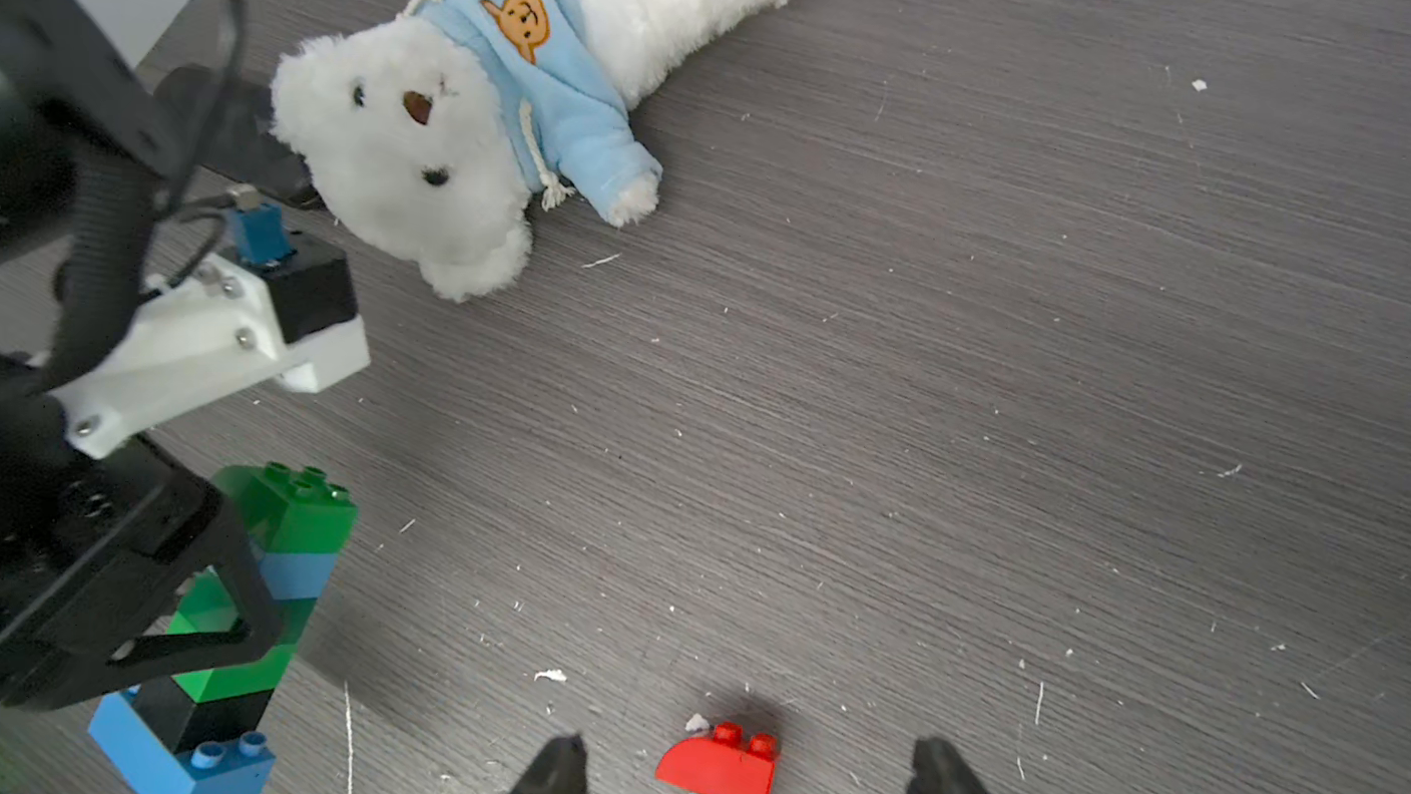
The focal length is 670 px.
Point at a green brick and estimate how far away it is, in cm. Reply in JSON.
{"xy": [297, 511], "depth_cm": 25.8}
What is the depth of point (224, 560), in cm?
22.5
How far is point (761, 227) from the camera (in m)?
0.394
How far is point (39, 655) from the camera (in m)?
0.181
